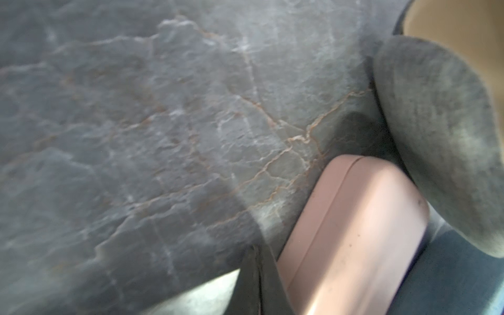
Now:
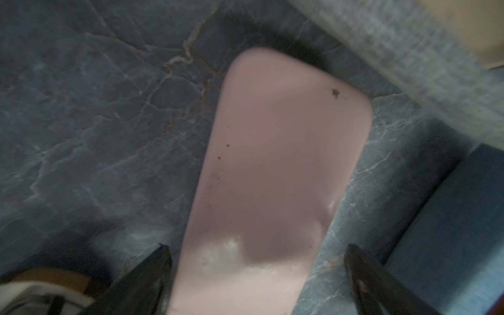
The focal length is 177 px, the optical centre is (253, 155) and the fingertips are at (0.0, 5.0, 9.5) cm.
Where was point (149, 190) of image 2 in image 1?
[232, 255]
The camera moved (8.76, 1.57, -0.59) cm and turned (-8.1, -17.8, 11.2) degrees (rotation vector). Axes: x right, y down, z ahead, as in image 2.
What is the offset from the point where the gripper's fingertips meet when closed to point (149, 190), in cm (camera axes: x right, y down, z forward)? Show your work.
Same point in image 1: (232, 255)
Lens distortion: small
Without the rotation = (232, 255) rotated by (8.1, 17.8, -11.2) degrees = (304, 223)
Shift in x = 304 - 149 = 155 px
Pixels from centre = 304 - 253 = 51 px
Depth = (focal length · move right - pixels from centre · move ahead) / shift = (177 · 8.76 - 51 · (-0.59)) / 155 = (1550.52 - (-30.09)) / 155 = 1580.61 / 155 = 10.2 cm
Right of the camera = (x - centre x) · depth / focal length = (149 - 253) · 10.2 / 177 = -6.0 cm
Down from the camera = (y - centre y) · depth / focal length = (190 - 155) · 10.2 / 177 = 2.0 cm
From the fingertips = (right, down, depth) - fingertips = (-6.0, 2.0, 10.2) - (0.0, 5.0, 9.5) = (-6.0, -3.0, 0.7) cm
Is that point where the fingertips would close? no
